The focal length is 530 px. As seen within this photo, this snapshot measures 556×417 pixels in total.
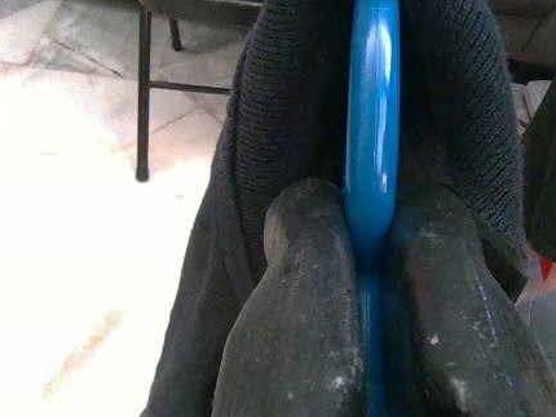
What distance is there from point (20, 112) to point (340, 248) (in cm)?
110.7

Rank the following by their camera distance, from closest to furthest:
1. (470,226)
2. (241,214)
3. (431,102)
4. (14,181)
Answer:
(470,226)
(431,102)
(241,214)
(14,181)

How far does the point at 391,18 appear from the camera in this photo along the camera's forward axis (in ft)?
0.270

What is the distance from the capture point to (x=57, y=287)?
85.0 cm

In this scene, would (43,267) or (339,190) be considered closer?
(339,190)

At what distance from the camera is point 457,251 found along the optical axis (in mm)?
70

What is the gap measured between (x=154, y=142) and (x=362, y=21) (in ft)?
3.277

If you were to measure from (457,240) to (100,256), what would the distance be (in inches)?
34.61

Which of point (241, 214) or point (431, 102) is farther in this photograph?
point (241, 214)

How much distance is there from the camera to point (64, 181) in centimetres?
96.2

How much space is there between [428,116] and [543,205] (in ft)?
2.172

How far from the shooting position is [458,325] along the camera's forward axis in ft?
0.192

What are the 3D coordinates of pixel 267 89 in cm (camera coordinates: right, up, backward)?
(-0.2, 2.3, -10.1)

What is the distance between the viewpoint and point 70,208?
0.933 metres

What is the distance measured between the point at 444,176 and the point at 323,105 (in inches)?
1.12

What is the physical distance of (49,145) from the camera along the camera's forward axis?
1.003m

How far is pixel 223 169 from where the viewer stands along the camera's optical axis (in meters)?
0.120

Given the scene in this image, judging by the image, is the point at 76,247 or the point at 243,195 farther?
the point at 76,247

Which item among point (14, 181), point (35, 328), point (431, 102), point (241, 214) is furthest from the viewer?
point (14, 181)

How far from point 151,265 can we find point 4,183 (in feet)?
0.996

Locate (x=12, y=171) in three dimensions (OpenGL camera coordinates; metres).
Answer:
(-0.469, 0.068, -0.964)

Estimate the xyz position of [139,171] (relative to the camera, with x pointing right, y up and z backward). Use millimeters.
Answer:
(-251, 70, -971)

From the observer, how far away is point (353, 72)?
0.271 ft
